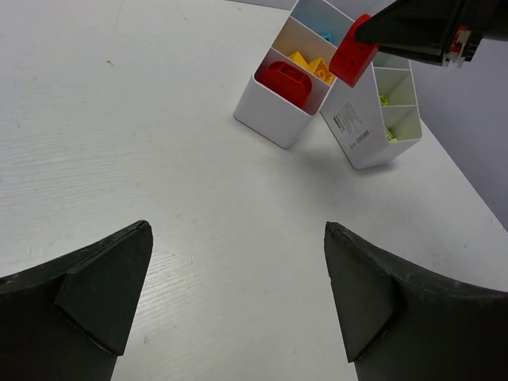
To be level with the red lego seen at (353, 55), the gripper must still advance 9 inches.
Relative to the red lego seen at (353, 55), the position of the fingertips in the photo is lower.
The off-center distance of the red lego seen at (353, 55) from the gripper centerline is 4 inches right.
